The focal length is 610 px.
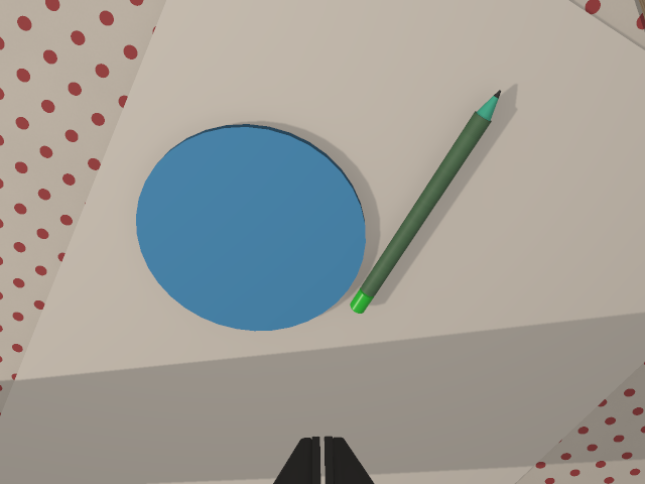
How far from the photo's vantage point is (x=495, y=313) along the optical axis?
0.295m

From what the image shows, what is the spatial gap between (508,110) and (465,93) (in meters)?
0.019

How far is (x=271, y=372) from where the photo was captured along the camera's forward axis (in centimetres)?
31.8

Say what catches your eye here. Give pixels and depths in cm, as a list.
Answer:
- pen [425,204]: 26.0 cm
- coaster [251,227]: 27.3 cm

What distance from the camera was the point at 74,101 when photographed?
253 millimetres

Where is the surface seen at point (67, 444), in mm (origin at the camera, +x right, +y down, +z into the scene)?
(-147, 116, 350)

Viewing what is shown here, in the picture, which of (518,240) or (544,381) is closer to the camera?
(518,240)

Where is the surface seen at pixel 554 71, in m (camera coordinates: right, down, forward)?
(0.091, -0.067, 0.239)

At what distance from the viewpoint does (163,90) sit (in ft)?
0.815

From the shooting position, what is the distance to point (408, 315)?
29.7cm

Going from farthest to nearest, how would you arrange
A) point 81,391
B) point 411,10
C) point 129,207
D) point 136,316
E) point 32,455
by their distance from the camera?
point 32,455
point 81,391
point 136,316
point 129,207
point 411,10

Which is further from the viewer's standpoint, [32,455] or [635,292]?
[32,455]

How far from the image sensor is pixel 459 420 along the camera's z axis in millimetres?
329

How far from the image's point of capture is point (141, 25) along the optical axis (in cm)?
23.7

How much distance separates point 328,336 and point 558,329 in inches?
4.47

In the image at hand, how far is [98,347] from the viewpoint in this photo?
0.315m

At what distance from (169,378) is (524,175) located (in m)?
0.206

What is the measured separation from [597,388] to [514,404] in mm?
42
